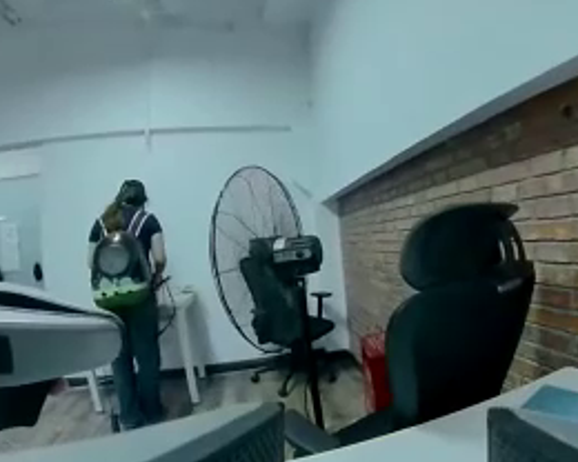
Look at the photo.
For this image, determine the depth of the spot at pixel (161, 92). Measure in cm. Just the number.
303
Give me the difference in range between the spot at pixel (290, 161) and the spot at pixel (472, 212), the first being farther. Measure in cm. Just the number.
251
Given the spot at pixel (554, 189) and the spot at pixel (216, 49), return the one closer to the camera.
spot at pixel (554, 189)
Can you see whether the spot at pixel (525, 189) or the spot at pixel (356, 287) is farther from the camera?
spot at pixel (356, 287)
